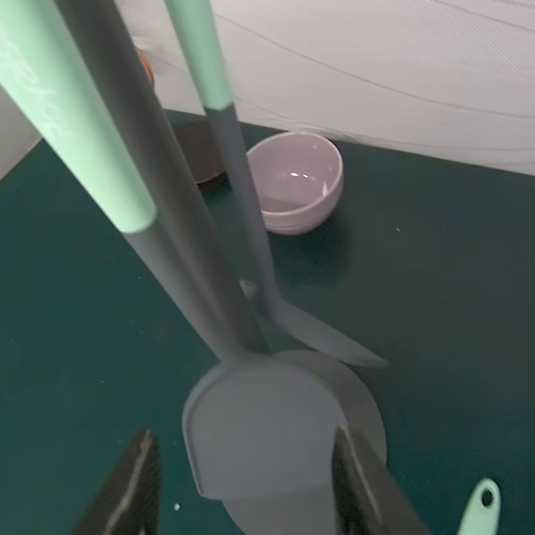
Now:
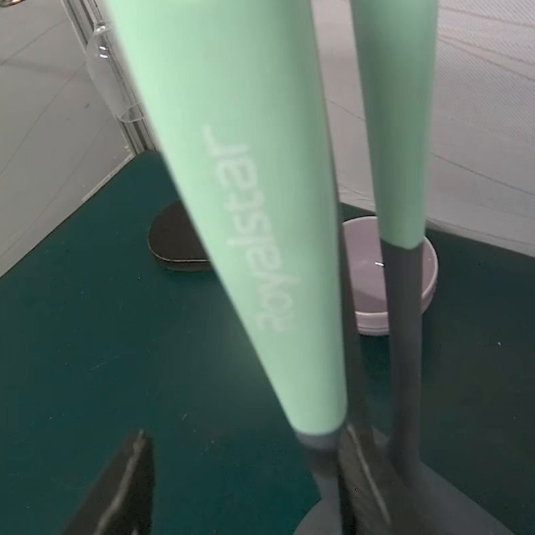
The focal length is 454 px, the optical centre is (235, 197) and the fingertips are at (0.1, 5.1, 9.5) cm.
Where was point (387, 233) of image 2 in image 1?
[203, 99]
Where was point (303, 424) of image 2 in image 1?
[121, 223]
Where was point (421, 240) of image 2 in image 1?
[229, 105]
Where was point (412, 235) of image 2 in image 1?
[216, 89]
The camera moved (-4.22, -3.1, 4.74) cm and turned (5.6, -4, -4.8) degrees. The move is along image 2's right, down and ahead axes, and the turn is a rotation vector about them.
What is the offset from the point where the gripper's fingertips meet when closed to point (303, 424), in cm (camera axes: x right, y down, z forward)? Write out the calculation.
In image 1: (121, 223)
Lens distortion: small
Corrected for the turn = (121, 223) rotated by (-5.6, 4, 4.8) degrees = (150, 259)
Parallax in y = 259 - 424 = -165 px
Pixels from centre = 259 - 197 = 62 px
Depth = (focal length × move down - pixels from centre × move ahead) / parallax = (454 × (-3.1) - 62 × 4.74) / (-165) = (-1407.4 - 293.88) / (-165) = -1701.28 / (-165) = 10.3 cm
Right of the camera ≈ 1.5 cm
Down from the camera ≈ 4.8 cm
From the fingertips = (right, down, depth) - fingertips = (1.5, 4.8, 10.3) - (0.1, 5.1, 9.5) = (1.4, -0.3, 0.8) cm
Would closing now pinch that exact spot? maybe
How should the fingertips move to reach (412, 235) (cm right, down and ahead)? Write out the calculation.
In image 1: (216, 89)
Lens distortion: small
Corrected for the turn = (216, 89) rotated by (-5.6, 4, 4.8) degrees = (255, 135)
Parallax in x = 255 - 412 = -157 px
Pixels from centre = 255 - 235 = 20 px
Depth = (focal length × move right - pixels from centre × move ahead) / parallax = (454 × (-4.22) - 20 × 4.74) / (-157) = (-1915.88 - 94.8) / (-157) = -2010.68 / (-157) = 12.8 cm
Right of the camera = (x - centre x) × depth / focal length = (412 - 235) × 12.8 / 454 = 5.0 cm
Down from the camera = (y - centre y) × depth / focal length = (235 - 197) × 12.8 / 454 = 1.1 cm
From the fingertips = (right, down, depth) - fingertips = (5.0, 1.1, 12.8) - (0.1, 5.1, 9.5) = (4.9, -4.0, 3.3) cm
Would closing now pinch that exact spot? no
